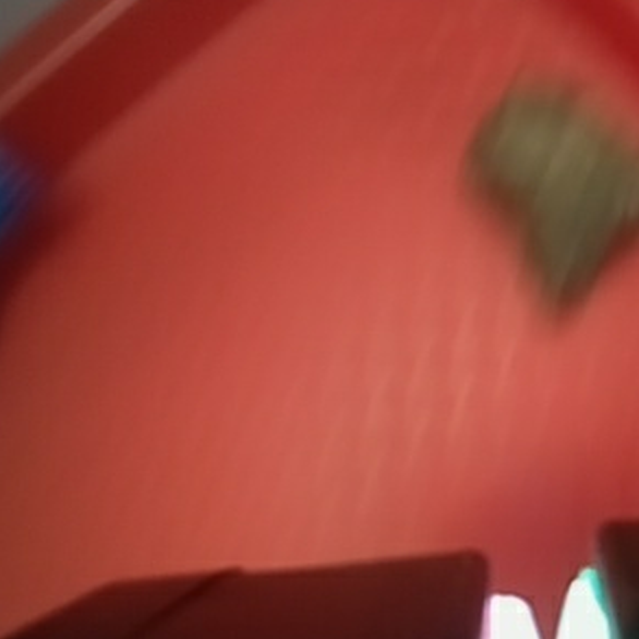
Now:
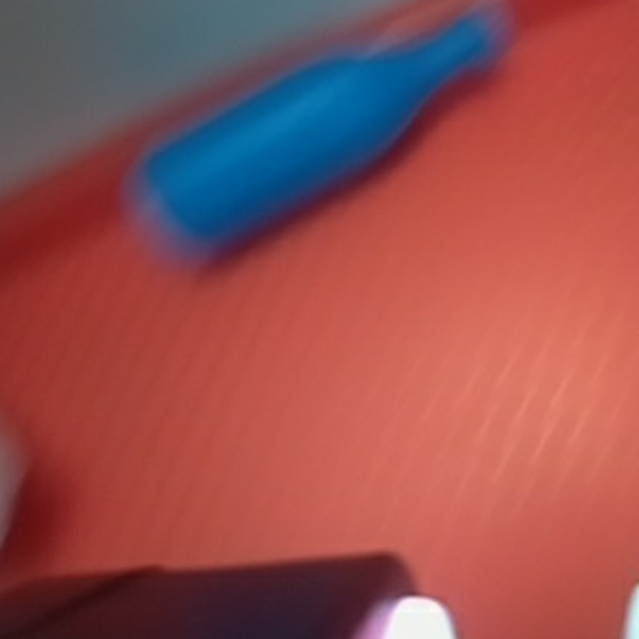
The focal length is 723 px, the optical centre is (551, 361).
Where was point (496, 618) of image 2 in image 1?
out of view
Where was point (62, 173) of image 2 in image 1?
out of view
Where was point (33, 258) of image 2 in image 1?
out of view
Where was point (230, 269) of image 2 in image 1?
out of view
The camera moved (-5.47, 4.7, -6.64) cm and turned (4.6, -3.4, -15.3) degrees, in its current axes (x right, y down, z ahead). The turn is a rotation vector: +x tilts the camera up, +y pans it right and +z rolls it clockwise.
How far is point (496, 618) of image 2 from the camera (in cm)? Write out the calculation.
Same point in image 1: out of view, so can't triangulate
Depth ≈ 19.3 cm
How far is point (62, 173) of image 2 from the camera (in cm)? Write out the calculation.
Same point in image 1: out of view, so can't triangulate
Depth ≈ 20.8 cm
